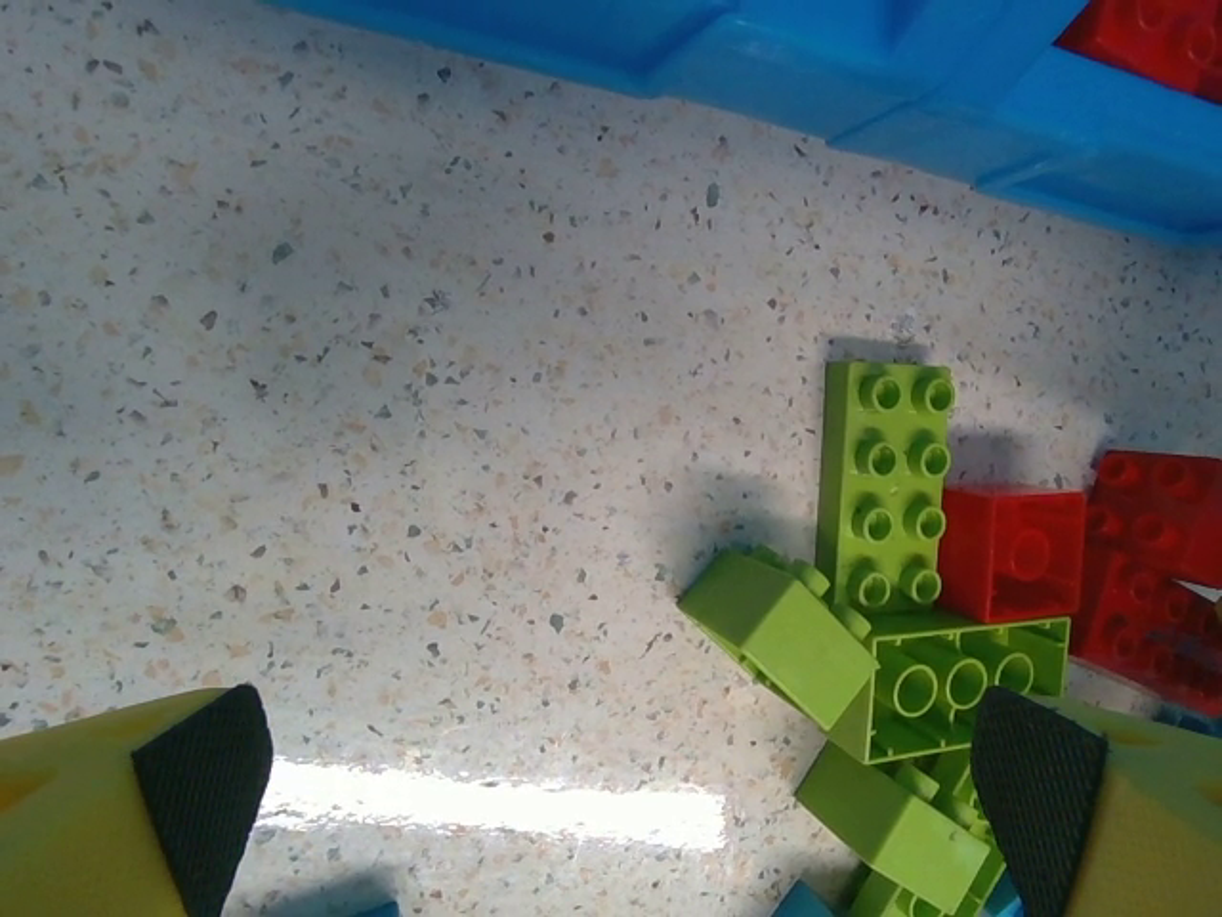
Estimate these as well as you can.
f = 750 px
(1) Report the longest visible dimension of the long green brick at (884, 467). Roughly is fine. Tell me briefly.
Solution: About 0.06 metres, I think.
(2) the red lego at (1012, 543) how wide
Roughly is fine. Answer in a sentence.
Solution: I'd estimate 0.04 metres.
